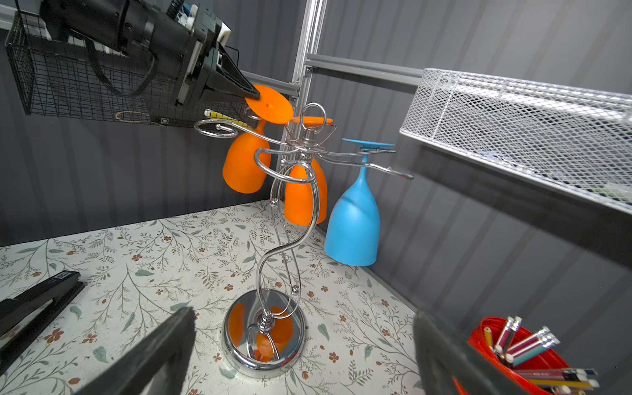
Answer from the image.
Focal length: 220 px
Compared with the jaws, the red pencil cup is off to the right.
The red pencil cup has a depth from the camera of 31 cm.
